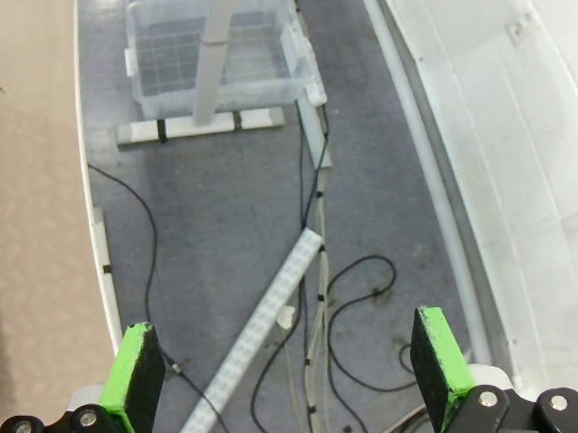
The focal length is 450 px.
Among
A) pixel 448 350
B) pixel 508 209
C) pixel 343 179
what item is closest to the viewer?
pixel 448 350

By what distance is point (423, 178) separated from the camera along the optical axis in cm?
143.0

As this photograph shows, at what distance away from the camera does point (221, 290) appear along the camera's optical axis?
118.3 cm

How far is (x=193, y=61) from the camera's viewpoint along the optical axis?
52.38 inches

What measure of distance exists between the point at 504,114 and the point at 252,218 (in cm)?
77.2

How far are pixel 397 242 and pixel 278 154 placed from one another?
44.7cm

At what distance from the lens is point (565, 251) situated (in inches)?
39.41

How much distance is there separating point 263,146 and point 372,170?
350 millimetres

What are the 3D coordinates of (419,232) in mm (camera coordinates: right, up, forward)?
(408, -51, 1371)

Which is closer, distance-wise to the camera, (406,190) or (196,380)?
(196,380)

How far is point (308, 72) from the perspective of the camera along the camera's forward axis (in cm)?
135.8

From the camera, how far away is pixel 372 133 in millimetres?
1431

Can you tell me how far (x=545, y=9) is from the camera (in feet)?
2.933

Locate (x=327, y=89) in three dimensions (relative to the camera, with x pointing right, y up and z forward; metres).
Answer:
(0.126, 0.419, 1.437)

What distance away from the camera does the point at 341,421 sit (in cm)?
115.5

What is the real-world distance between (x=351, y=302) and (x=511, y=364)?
1.839 feet

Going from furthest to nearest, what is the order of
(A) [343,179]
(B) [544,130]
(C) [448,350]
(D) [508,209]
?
(A) [343,179], (D) [508,209], (B) [544,130], (C) [448,350]

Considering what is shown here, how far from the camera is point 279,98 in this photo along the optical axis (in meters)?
1.356

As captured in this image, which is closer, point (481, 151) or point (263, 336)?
point (263, 336)

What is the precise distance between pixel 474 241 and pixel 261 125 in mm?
764

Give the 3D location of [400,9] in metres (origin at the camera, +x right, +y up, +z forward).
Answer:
(0.404, 0.761, 1.491)

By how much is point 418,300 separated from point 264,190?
1.855 ft

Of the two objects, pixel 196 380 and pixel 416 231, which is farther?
pixel 416 231
